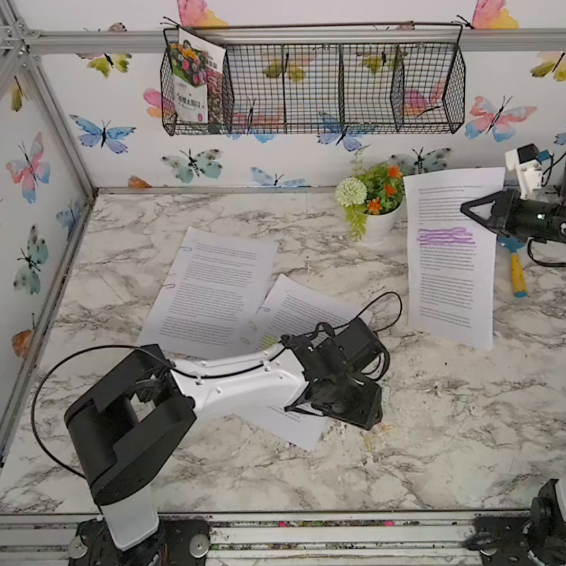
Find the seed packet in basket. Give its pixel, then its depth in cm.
(194, 62), 90.1 cm
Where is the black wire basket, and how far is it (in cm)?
(366, 76), 98.7 cm
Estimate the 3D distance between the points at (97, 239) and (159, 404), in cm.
74.6
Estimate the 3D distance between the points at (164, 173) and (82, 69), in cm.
30.0
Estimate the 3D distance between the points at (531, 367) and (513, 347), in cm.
4.6
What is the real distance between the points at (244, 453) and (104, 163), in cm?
75.2
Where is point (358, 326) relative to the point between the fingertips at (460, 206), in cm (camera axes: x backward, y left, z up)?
15.8, 19.1, -17.4
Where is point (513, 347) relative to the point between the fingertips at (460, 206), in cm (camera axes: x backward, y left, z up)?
-12.3, -14.0, -26.5
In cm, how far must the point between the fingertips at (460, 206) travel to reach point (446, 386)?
33.3
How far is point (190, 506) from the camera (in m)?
0.795
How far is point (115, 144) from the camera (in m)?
1.168
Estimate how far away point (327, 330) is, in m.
0.707
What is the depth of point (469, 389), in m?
0.915
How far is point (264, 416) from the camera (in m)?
0.886
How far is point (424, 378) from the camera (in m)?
0.928
